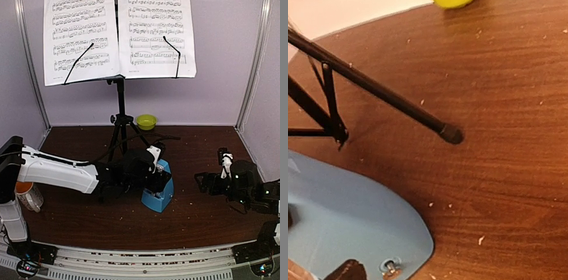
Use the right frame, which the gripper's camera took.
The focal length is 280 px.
How far am I from the metronome near [322, 203], measured at the fingertips? Report lengths in cm. Tell me briefly. approx 12.3 centimeters
